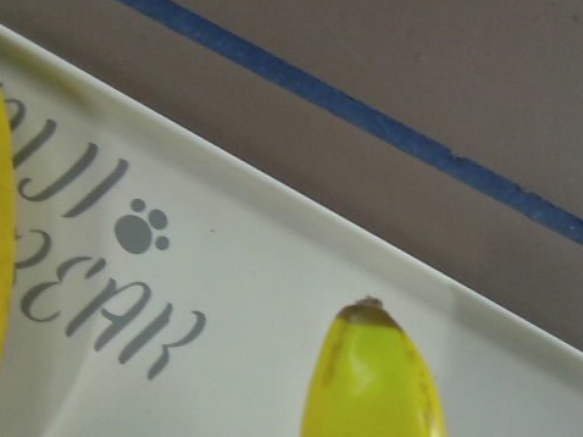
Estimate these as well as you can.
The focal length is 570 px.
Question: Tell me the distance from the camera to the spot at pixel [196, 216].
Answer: Its depth is about 21.3 cm.

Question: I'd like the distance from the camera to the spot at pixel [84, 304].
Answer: I'd estimate 20.6 cm.

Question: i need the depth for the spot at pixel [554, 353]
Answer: 21.5 cm or so.

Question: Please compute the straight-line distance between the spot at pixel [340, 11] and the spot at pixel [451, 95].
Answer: Around 5.6 cm, point to point.

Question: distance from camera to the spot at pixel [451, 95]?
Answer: I'd say 22.7 cm.

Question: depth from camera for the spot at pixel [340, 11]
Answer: Around 22.7 cm.

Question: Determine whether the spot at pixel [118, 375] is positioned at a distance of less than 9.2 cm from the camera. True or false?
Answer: false

